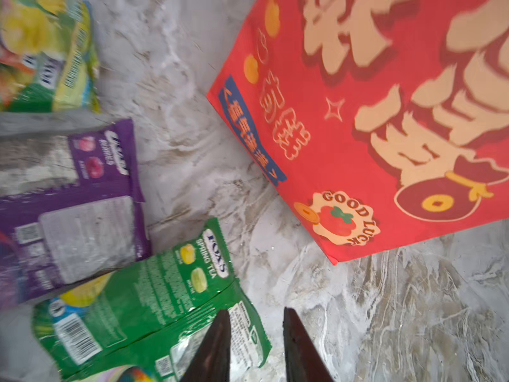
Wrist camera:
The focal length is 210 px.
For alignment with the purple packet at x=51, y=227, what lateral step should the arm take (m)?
left 0.154 m
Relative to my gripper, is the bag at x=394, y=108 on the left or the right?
right
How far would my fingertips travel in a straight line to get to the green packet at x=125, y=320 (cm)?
~12.1 cm
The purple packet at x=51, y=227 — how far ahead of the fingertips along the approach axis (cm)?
~7.0 cm
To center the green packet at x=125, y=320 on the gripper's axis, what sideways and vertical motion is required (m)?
left 0.098 m / down 0.058 m
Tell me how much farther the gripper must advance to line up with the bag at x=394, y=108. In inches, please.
~2.5 in
